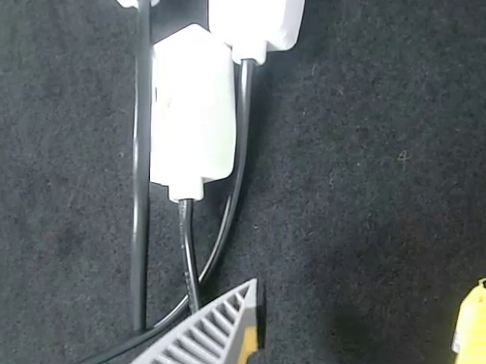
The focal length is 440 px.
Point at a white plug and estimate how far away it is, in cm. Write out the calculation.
Pixel: (256, 25)
Opposite edges: (210, 30), (298, 30)
Size in pixels = 298 - 210 = 88 px
Physical size ~ 3.0 cm
Depth = focal length * physical size / size in pixels = 440 * 3.0 / 88 = 15.0 cm
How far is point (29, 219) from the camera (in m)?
0.184
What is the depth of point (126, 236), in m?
0.168
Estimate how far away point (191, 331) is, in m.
0.100
